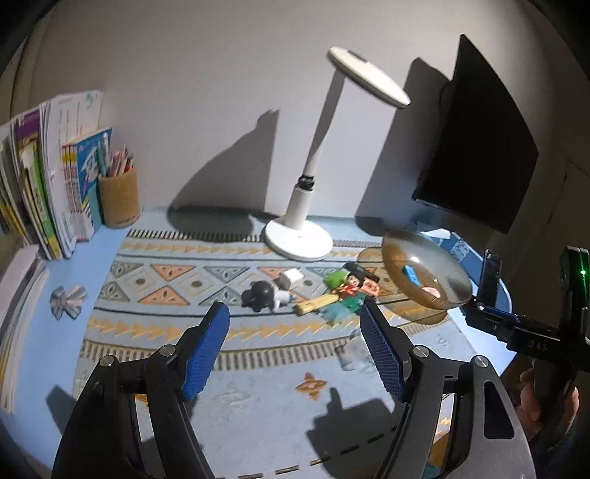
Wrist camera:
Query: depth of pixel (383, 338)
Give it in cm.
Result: Approximately 8.2 cm.
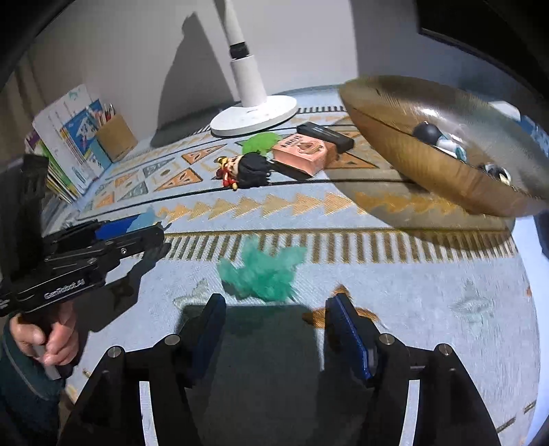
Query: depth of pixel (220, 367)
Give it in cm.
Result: Approximately 11.3 cm.
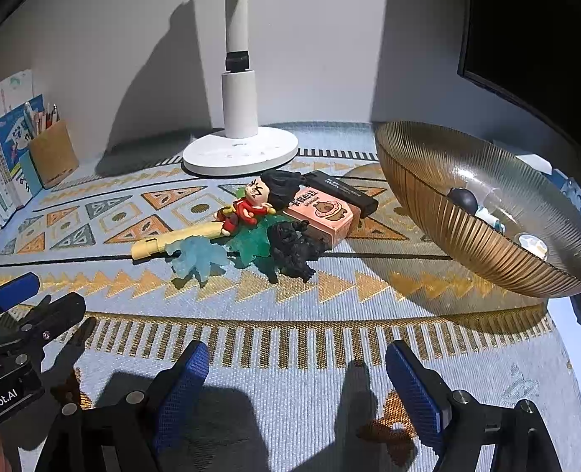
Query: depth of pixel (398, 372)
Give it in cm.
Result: Approximately 8.8 cm.
